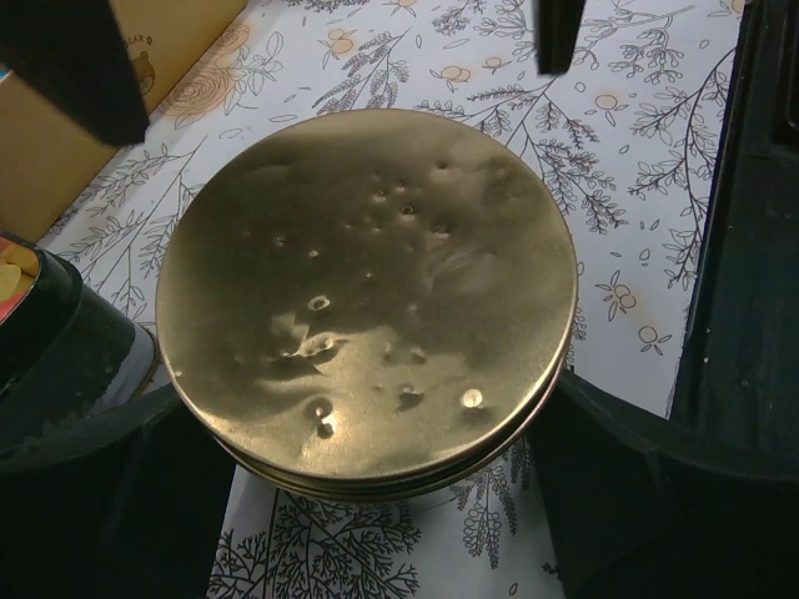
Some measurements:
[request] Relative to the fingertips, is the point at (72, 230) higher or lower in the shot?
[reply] higher
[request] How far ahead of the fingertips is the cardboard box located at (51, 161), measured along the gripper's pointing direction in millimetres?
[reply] 88
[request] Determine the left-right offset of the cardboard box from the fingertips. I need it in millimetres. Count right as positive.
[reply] -137
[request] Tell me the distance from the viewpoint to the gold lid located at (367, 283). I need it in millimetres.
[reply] 92
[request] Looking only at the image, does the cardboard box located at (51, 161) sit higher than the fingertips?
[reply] yes
